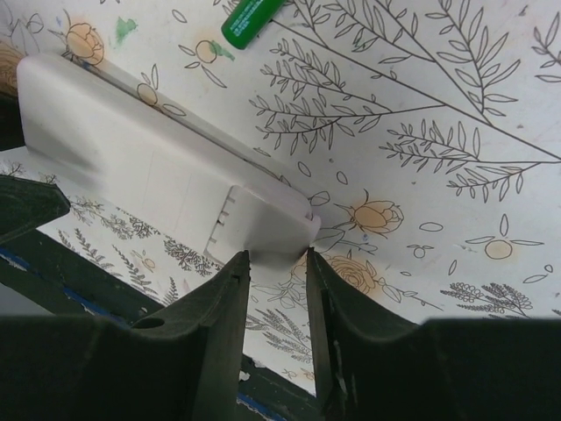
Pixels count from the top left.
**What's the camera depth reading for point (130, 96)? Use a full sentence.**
Looking through the camera, point (130, 96) is about 14.1 cm away.

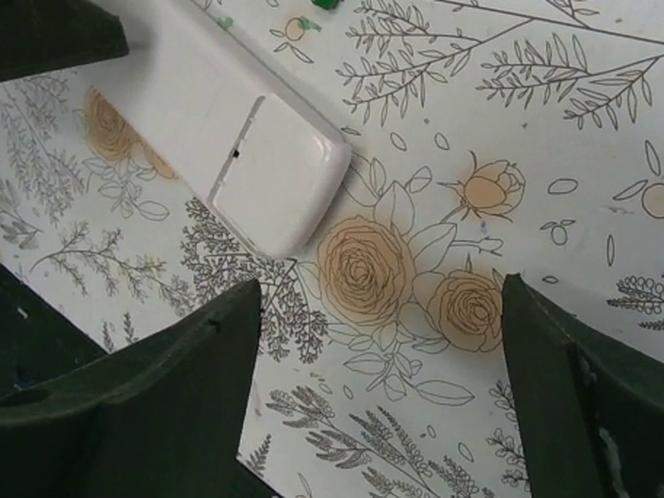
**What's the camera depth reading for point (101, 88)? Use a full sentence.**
Looking through the camera, point (101, 88) is about 23.8 cm away.

